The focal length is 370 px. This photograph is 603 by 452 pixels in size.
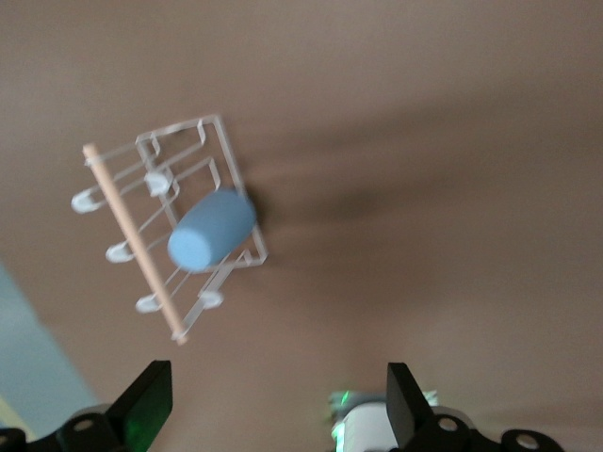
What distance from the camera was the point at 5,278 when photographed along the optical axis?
2.337 feet

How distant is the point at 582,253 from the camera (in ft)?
1.549

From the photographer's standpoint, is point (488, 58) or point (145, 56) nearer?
point (488, 58)

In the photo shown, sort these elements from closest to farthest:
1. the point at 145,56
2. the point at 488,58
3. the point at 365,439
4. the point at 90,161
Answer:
the point at 90,161, the point at 488,58, the point at 145,56, the point at 365,439

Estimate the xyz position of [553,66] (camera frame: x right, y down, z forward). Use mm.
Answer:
(266, -175, 386)

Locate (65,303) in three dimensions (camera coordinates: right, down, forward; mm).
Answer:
(-471, 145, 713)

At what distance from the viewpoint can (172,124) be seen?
1.639ft

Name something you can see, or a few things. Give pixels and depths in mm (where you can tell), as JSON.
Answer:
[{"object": "white wire rack", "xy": [229, 156]}, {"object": "wooden dowel", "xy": [132, 241], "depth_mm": 399}]

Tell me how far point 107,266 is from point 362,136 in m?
0.497

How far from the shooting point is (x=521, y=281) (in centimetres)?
50.6

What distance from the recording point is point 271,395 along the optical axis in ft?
2.365

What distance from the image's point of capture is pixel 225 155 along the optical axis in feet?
1.662

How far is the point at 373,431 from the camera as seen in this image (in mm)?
634

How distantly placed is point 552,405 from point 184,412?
719mm

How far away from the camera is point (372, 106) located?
44.0 cm

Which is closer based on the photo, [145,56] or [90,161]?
[90,161]

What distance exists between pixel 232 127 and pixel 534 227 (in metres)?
0.416

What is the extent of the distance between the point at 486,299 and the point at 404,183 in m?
0.220
